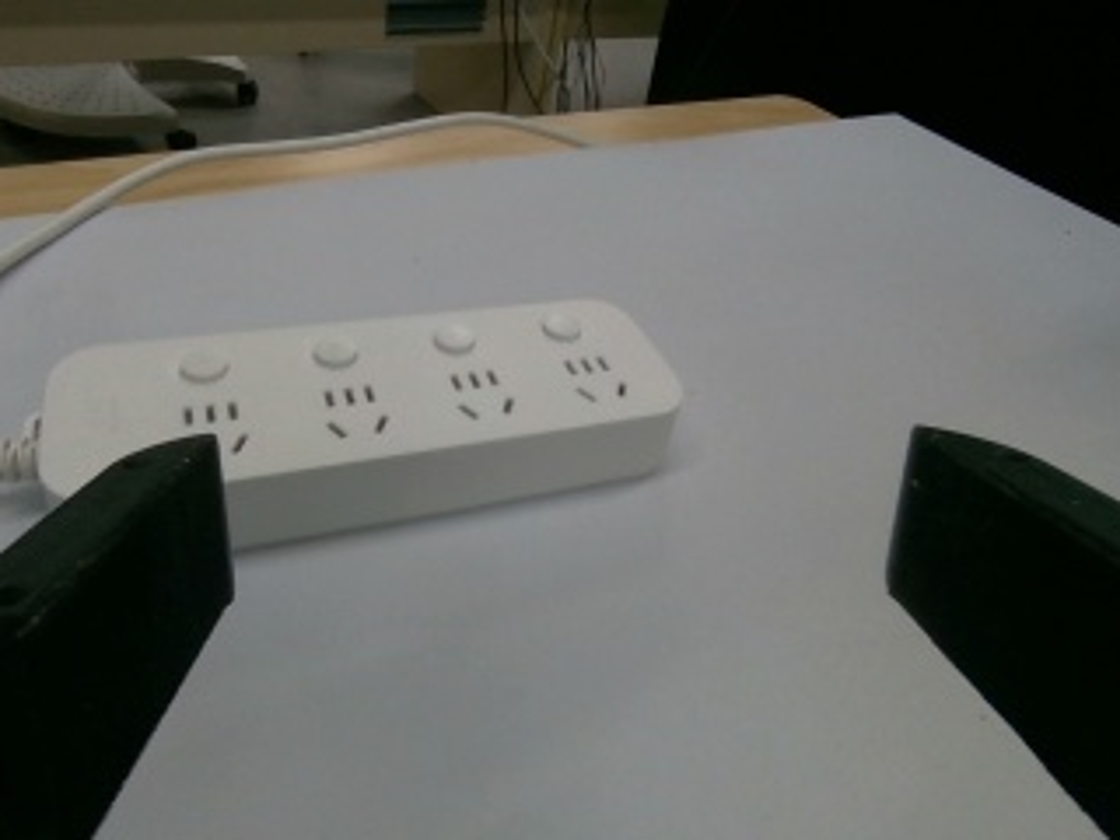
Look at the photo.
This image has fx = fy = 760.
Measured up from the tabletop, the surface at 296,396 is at three centimetres.
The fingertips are eleven centimetres off the tabletop.
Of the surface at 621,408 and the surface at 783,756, the surface at 783,756 is lower.
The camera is twenty centimetres above the tabletop.
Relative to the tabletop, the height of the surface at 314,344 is three centimetres.
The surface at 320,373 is three centimetres above the tabletop.
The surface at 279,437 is three centimetres above the tabletop.
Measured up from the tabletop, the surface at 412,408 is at three centimetres.
